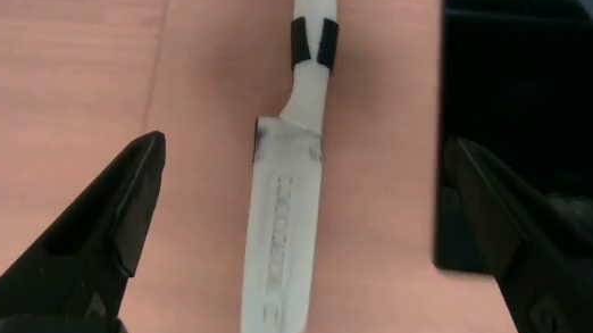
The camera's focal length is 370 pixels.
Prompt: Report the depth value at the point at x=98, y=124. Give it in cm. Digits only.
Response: 23.4

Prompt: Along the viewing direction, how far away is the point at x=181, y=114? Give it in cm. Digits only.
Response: 23.5

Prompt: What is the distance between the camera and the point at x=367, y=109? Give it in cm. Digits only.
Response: 23.5

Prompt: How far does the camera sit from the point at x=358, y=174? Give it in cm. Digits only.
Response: 22.7

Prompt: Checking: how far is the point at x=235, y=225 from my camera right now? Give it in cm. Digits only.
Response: 22.2

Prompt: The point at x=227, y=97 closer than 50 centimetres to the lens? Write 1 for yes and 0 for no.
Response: 1

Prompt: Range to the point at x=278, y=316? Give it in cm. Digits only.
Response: 20.4

